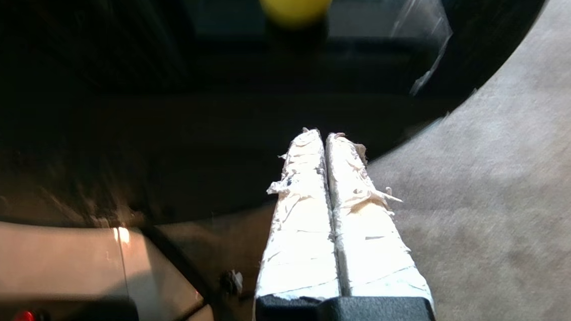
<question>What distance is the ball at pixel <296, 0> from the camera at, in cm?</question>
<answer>Estimated at 27.0 cm.</answer>
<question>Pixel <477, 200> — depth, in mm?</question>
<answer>It's 672 mm away.</answer>
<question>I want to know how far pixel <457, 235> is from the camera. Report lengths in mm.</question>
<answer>Maybe 652 mm.</answer>
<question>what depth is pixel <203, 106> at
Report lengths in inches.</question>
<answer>Pixel <203, 106> sits about 10.2 in away.</answer>
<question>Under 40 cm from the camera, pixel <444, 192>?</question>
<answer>no</answer>
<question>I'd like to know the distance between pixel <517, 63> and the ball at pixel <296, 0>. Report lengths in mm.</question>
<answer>Close to 756 mm.</answer>
